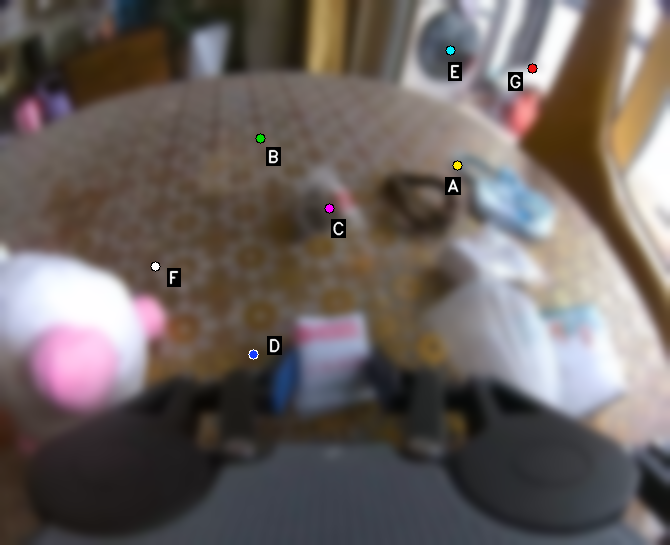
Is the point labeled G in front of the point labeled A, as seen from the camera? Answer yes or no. No.
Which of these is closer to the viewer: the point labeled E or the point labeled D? point labeled D
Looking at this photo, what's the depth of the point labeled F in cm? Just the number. 20
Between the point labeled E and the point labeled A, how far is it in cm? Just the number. 162
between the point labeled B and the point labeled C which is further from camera point labeled B
